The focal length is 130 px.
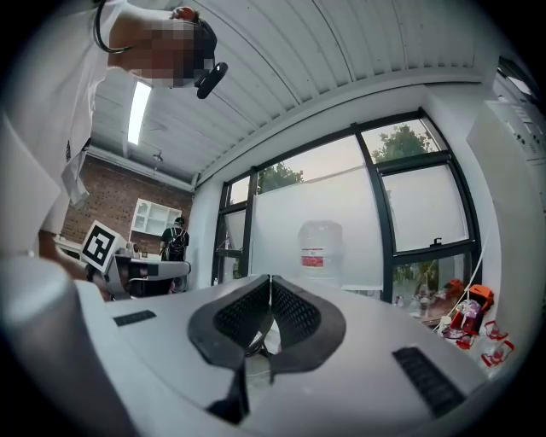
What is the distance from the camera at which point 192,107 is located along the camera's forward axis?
1.311 meters

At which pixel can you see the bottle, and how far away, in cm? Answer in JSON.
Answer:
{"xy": [320, 255], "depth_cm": 65.5}

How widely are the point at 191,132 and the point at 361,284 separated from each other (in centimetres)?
307.0

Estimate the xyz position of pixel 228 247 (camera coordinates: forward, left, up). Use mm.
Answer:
(2327, 847, -635)

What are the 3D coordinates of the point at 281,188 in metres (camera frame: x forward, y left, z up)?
(1.824, -0.119, 0.366)

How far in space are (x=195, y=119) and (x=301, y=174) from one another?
180.2 centimetres

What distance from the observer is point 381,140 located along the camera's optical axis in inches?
42.69

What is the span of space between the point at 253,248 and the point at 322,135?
1881 mm

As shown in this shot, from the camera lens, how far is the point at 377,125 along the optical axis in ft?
3.589

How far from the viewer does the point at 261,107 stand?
1.425 meters

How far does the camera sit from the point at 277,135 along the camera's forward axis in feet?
5.469

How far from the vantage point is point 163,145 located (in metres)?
1.908

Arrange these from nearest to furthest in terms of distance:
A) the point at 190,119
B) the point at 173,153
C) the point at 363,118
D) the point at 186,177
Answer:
1. the point at 363,118
2. the point at 190,119
3. the point at 173,153
4. the point at 186,177

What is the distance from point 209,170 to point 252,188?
131.8 centimetres

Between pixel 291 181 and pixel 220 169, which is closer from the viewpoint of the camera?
pixel 291 181

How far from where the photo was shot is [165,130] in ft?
5.203

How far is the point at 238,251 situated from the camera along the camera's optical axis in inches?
77.61

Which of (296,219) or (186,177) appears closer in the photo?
(296,219)
